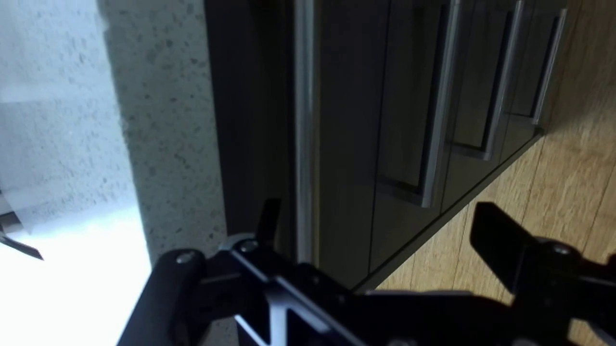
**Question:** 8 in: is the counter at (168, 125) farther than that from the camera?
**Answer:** Nope

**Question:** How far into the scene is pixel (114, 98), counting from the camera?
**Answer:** 4.5 in or so.

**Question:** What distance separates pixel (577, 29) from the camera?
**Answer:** Depth: 29.0 in.

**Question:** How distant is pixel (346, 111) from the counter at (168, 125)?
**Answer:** Around 5.0 in, point to point.

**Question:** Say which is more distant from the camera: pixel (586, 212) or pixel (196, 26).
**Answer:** Pixel (586, 212) is farther.

